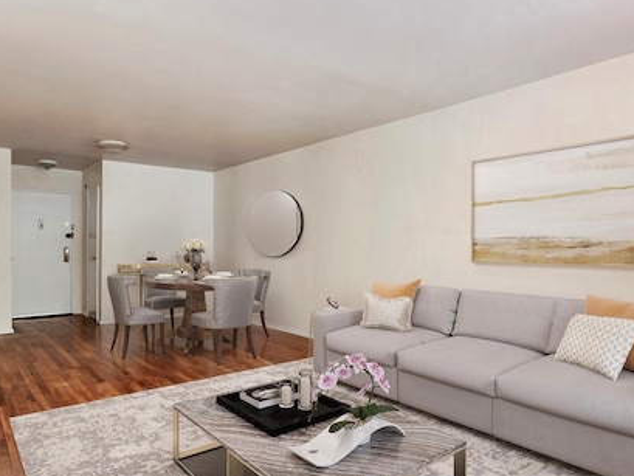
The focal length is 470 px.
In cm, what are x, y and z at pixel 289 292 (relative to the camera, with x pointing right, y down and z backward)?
(-35, 73, -627)

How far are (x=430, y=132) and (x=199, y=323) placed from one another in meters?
2.98

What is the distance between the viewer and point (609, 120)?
9.91 ft

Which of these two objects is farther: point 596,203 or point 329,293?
point 329,293

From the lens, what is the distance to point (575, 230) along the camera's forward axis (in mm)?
3179

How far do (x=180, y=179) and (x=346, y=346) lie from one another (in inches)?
203

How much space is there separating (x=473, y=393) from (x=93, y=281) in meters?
6.43

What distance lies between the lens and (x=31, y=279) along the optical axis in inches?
307

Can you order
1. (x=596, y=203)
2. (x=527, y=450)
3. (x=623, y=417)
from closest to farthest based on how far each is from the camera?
(x=623, y=417) → (x=527, y=450) → (x=596, y=203)

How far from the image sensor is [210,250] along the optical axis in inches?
320

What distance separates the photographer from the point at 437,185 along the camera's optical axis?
4228 millimetres

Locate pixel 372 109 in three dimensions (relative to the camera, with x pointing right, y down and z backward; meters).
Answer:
(0.53, -1.17, -4.29)

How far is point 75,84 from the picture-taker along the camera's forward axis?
3.85m

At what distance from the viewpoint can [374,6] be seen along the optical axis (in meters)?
2.44

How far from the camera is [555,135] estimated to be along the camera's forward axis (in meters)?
3.33

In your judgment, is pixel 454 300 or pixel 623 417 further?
pixel 454 300

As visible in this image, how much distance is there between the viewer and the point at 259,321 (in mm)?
6878

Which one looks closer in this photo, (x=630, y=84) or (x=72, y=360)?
(x=630, y=84)

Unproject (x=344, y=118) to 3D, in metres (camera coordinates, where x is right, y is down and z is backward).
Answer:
(0.29, -1.17, -4.64)

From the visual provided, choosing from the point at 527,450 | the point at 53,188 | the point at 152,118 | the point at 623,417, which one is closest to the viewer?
the point at 623,417

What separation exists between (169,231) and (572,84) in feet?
20.2

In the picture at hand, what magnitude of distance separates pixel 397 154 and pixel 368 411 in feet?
10.6

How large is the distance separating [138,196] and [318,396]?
5793mm
